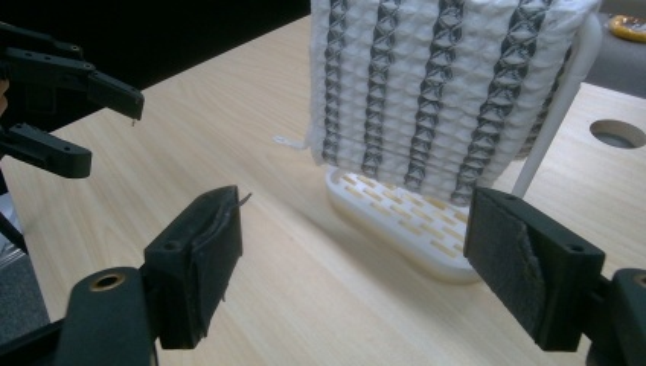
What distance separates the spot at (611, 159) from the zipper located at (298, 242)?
I don't see the zipper anywhere in the frame.
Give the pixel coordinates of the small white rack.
(404, 224)
